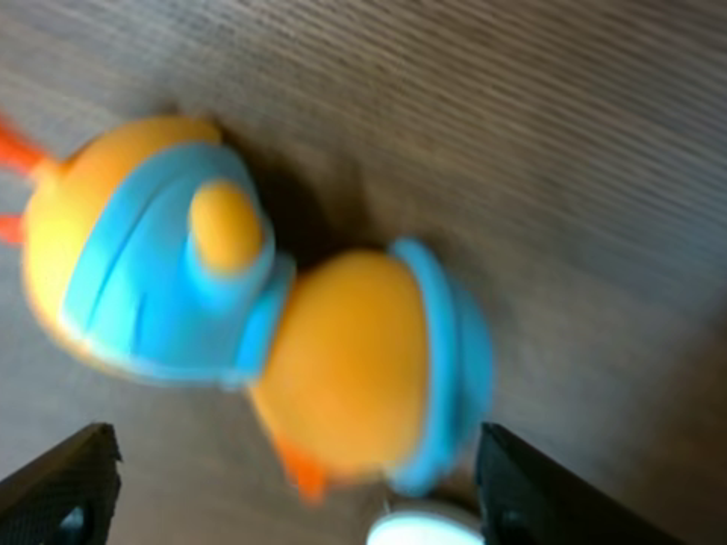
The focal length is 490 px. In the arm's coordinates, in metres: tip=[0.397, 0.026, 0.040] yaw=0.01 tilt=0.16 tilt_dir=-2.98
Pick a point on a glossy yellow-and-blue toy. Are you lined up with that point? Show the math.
Glossy yellow-and-blue toy: at (168, 295)
Going straight down, the gripper lands at: (295, 440)
Gap right in the picture ≈ -0.023 m
Gap up in the picture ≈ 0.030 m
Picture right, in the arm's axes = (cos(yaw), sin(yaw)) = (cos(0.01), sin(0.01)) = (1.000, 0.010)
Picture up, in the arm's axes = (-sin(yaw), cos(yaw)) = (-0.010, 1.000)
Move = gap right × picture right + gap up × picture up = -0.023 × (1.000, 0.010) + 0.030 × (-0.010, 1.000) = (-0.023, 0.030) m
Target = tip + move = (0.397, 0.026) + (-0.023, 0.030) = (0.374, 0.056) m
Distance to move = √((-0.023)² + 0.030²) = 0.038 m
Lined up (within 0.02 m)? 0.038 ≥ 0.02, so no
